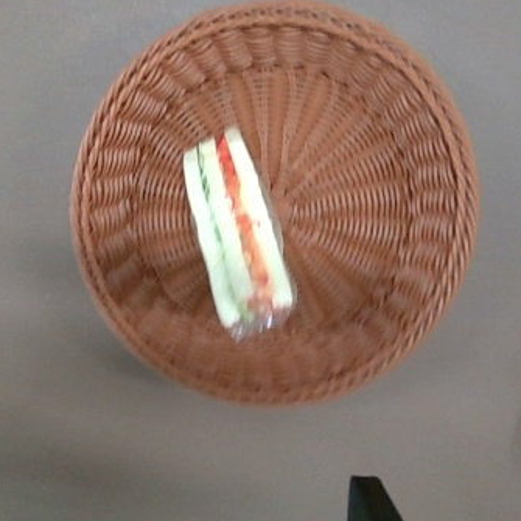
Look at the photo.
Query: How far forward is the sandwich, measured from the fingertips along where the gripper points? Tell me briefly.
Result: 248 millimetres.
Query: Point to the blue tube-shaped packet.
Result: This photo doesn't show any blue tube-shaped packet.
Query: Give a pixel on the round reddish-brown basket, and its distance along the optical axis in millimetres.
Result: [372, 143], 462 millimetres
